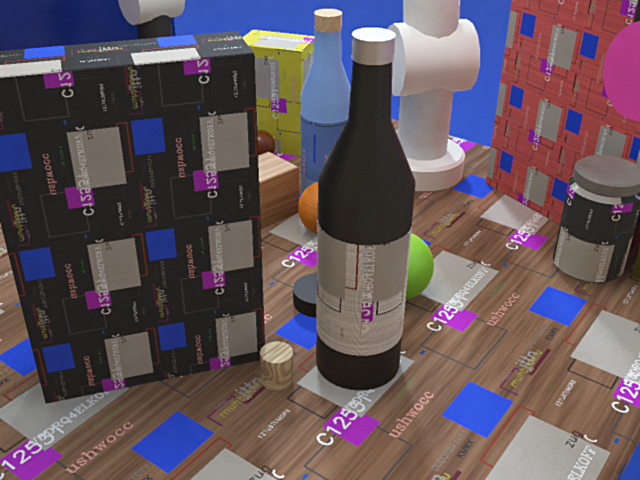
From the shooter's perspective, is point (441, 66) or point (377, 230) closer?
point (377, 230)

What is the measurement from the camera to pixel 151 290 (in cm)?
61.6

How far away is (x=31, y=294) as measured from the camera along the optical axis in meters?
0.584

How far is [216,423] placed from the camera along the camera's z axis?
2.054ft

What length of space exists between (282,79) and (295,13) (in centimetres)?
411.4

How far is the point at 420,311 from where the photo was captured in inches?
29.75

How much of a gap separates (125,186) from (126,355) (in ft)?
0.525

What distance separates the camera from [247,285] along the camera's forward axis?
643 millimetres

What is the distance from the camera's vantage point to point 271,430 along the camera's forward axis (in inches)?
24.41

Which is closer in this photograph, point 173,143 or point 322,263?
point 173,143

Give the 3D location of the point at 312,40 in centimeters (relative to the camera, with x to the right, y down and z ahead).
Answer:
(-1.0, -26.3, 100.3)

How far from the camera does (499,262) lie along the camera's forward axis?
2.726 feet

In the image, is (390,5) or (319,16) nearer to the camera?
(319,16)

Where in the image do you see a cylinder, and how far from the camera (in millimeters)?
(276, 365), 643 millimeters

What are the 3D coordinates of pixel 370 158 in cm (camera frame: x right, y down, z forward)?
(3.7, -6.0, 55.5)

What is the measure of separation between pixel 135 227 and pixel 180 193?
0.143 ft

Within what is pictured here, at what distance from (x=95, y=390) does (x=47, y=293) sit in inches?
4.31

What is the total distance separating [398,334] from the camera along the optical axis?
25.56 inches
